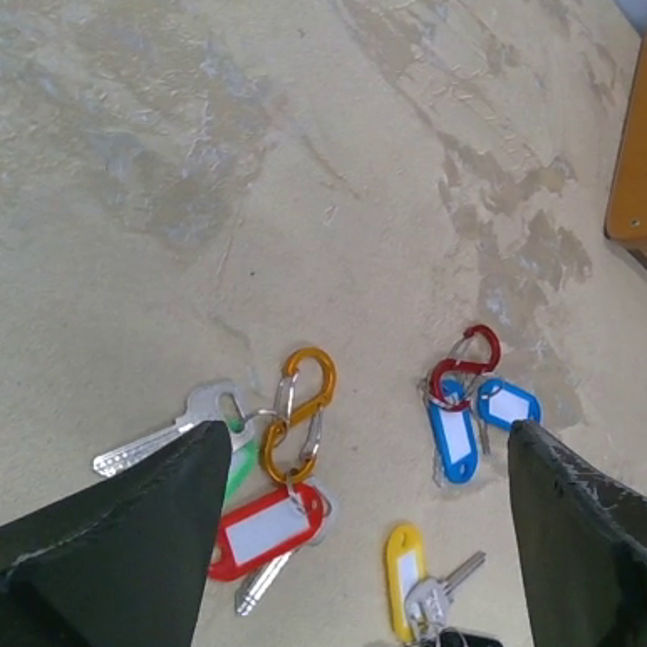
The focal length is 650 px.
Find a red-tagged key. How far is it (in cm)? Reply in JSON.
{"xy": [267, 528], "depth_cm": 23.3}
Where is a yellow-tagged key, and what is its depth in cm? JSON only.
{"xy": [404, 550], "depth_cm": 27.3}
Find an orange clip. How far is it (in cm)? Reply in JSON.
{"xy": [279, 429], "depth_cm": 23.9}
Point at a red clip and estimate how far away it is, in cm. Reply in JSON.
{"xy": [450, 366], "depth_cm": 29.3}
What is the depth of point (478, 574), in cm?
30.4
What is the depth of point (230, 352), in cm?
23.0
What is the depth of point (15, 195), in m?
0.189
